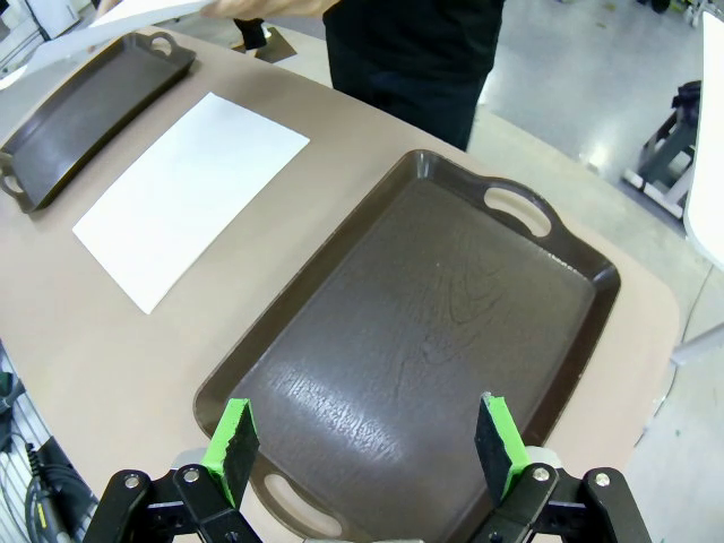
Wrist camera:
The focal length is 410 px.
closest between point (709, 322) and point (221, 285): Point (221, 285).
point (485, 438) → point (221, 285) length: 36.4 centimetres.
range to point (283, 517): 31.7 centimetres.
sensor-to-point (330, 277) distance: 42.0 centimetres.
point (437, 358) camera distance: 38.2 centimetres.
estimated depth of point (524, 380): 36.9 centimetres.
viewer distance to point (485, 438): 11.9 centimetres.
straight-line distance point (283, 517) to point (437, 358): 20.7 centimetres.
